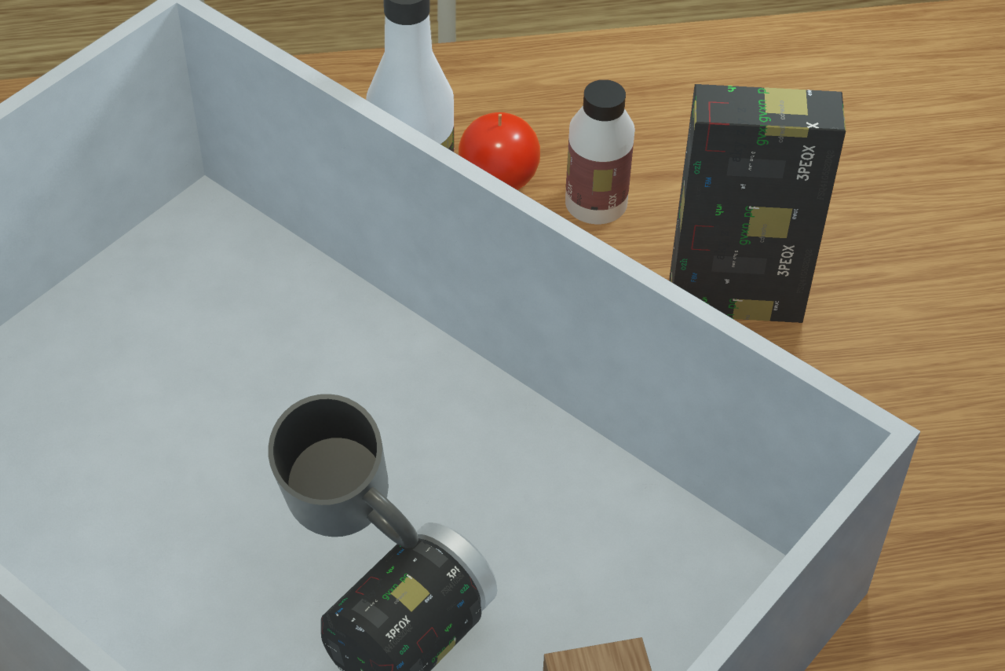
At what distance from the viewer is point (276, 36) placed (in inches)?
108.81

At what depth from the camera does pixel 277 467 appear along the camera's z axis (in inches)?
39.66

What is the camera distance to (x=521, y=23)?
279.2 cm

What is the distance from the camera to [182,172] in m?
1.308

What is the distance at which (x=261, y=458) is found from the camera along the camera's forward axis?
3.807ft

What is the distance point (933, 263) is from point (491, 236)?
0.368 m

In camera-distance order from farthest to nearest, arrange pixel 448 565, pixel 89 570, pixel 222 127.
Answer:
pixel 222 127
pixel 89 570
pixel 448 565

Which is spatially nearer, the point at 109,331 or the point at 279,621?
the point at 279,621

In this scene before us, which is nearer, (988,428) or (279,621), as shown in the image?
(279,621)

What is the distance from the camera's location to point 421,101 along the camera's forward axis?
1165mm

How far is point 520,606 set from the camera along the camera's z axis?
1089mm

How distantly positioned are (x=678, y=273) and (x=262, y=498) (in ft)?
1.074

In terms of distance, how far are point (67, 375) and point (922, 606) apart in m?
0.593

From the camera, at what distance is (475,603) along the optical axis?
1.036m

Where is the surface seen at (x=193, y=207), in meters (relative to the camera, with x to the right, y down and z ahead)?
(-0.233, -0.096, 1.310)

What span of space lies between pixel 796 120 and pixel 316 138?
1.067 ft

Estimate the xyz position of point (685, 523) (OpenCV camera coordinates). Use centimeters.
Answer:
(11.9, 12.2, 113.1)
